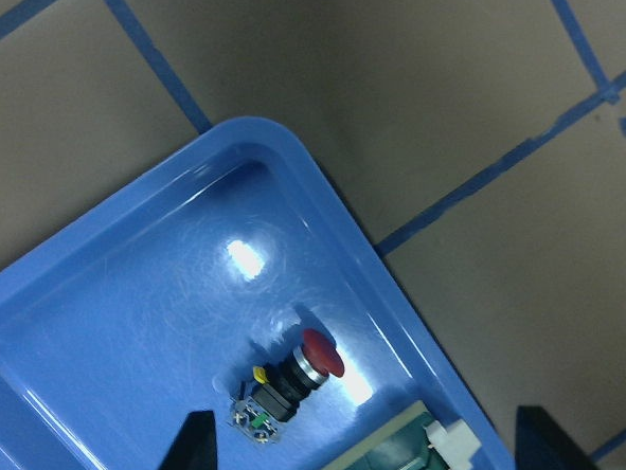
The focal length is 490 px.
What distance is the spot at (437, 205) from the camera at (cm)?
32.4
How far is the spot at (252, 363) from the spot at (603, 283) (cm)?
25.3
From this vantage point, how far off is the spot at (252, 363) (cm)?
32.7
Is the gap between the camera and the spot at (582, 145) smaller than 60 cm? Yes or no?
Yes.
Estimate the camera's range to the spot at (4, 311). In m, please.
0.290
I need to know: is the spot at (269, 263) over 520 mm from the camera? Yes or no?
No.
